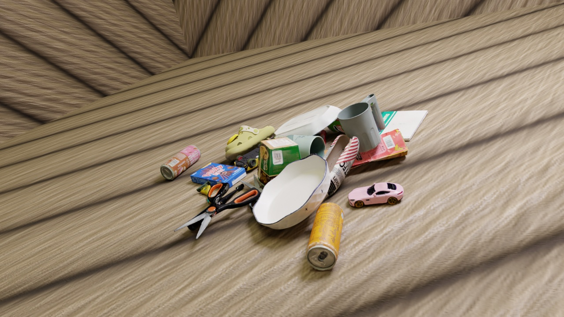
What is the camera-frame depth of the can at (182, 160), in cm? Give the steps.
Edges: (162, 176), (198, 148)
Real span across the view ≈ 14.5 cm
Span in the image = √((198 - 162)² + (176 - 148)²) = 46 px
Focal length ≈ 400 px
Distance = focal length × real span / span in the image = 400 × 14.5 / 46 = 126.1 cm
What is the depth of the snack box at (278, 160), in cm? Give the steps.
Edges: (265, 140), (265, 184)
Real span across the view ≈ 11.7 cm
Span in the image = 184 - 140 = 44 px
Distance = focal length × real span / span in the image = 400 × 11.7 / 44 = 106.4 cm
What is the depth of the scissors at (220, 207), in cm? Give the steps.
Edges: (174, 230), (245, 185)
Real span across the view ≈ 20.3 cm
Span in the image = √((245 - 174)² + (230 - 185)²) = 84 px
Distance = focal length × real span / span in the image = 400 × 20.3 / 84 = 96.7 cm
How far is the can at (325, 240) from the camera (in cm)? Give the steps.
Edges: (334, 203), (317, 270)
Real span across the view ≈ 13.4 cm
Span in the image = √((334 - 317)² + (270 - 203)²) = 69 px
Distance = focal length × real span / span in the image = 400 × 13.4 / 69 = 77.7 cm
